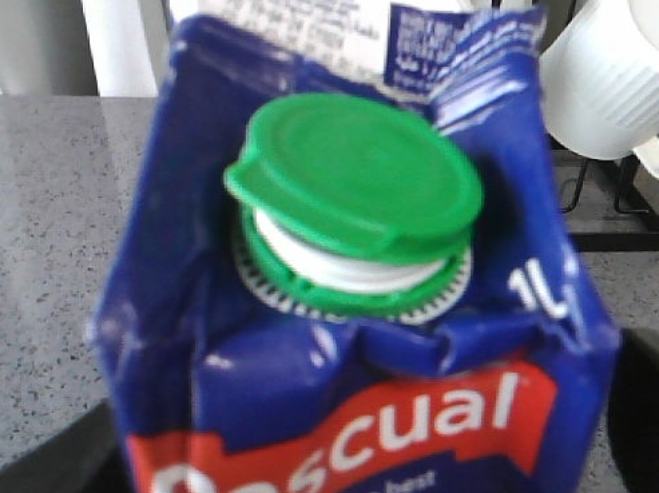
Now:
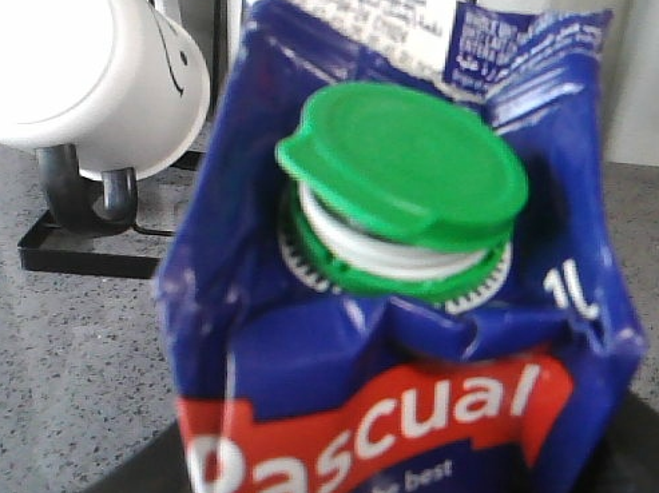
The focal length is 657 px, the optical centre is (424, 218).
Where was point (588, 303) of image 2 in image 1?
moved
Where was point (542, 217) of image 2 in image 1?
moved
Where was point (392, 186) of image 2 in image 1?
moved
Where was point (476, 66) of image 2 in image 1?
moved
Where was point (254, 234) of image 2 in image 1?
moved
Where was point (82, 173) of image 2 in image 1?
hidden
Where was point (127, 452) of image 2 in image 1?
hidden
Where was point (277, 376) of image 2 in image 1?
moved
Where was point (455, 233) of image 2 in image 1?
moved
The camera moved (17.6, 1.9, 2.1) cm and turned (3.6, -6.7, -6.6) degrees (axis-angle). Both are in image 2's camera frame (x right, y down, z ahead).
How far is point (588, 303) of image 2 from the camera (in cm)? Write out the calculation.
Match in image 1: it moved, so can't triangulate
Depth by eye ≈ 7.6 cm
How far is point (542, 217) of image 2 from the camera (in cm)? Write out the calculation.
Match in image 1: it moved, so can't triangulate
Depth by eye ≈ 8.7 cm
